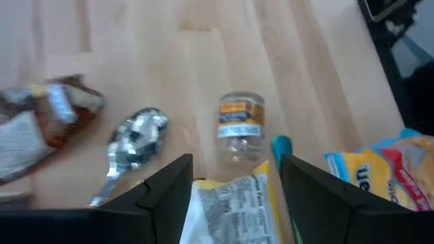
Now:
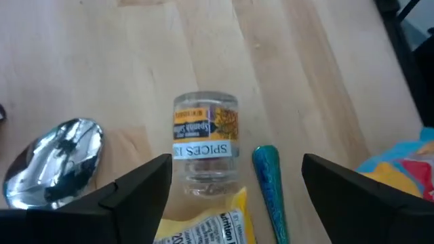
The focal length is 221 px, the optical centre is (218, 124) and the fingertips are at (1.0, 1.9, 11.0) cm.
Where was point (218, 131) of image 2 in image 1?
[252, 118]
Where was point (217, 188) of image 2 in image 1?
[249, 157]
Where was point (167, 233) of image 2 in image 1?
[214, 186]
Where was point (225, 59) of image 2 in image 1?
[254, 71]
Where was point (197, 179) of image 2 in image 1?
[236, 149]
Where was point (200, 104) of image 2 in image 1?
[239, 100]
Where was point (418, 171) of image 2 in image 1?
[392, 156]
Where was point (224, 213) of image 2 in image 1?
[254, 174]
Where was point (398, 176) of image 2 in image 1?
[376, 157]
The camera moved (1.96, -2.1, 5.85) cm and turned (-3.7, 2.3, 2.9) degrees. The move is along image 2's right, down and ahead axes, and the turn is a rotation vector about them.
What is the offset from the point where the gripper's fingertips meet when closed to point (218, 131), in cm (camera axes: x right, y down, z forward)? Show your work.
In image 1: (252, 118)
Lens distortion: small
Corrected for the turn = (252, 118) rotated by (3.7, -2.3, -2.9) degrees = (242, 102)
Shift in y = 102 - 131 = -29 px
Pixels from centre = 102 - 124 = -22 px
Depth = (focal length × move down - pixels from centre × move ahead) / shift = (221 × (-2.1) - (-22) × 5.85) / (-29) = (-464.1 - (-128.7)) / (-29) = -335.4 / (-29) = 11.6 cm
Right of the camera = (x - centre x) × depth / focal length = (218 - 218) × 11.6 / 221 = 0.0 cm
Down from the camera = (y - centre y) × depth / focal length = (131 - 124) × 11.6 / 221 = 0.4 cm
From the fingertips = (right, down, depth) - fingertips = (0.0, 0.4, 11.6) - (1.0, 1.9, 11.0) = (-1.0, -1.5, 0.6) cm
Between the fingers? maybe
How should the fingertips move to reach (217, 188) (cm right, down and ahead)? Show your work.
In image 1: (249, 157)
Lens distortion: small
Corrected for the turn = (249, 157) rotated by (3.7, -2.3, -2.9) degrees = (241, 141)
Shift in y = 141 - 188 = -47 px
Pixels from centre = 141 - 124 = 17 px
Depth = (focal length × move down - pixels from centre × move ahead) / shift = (221 × (-2.1) - 17 × 5.85) / (-47) = (-464.1 - 99.45) / (-47) = -563.55 / (-47) = 12.0 cm
Right of the camera = (x - centre x) × depth / focal length = (217 - 218) × 12.0 / 221 = -0.1 cm
Down from the camera = (y - centre y) × depth / focal length = (188 - 124) × 12.0 / 221 = 3.5 cm
From the fingertips = (right, down, depth) - fingertips = (-0.1, 3.5, 12.0) - (1.0, 1.9, 11.0) = (-1.1, 1.6, 1.0) cm
Between the fingers? no
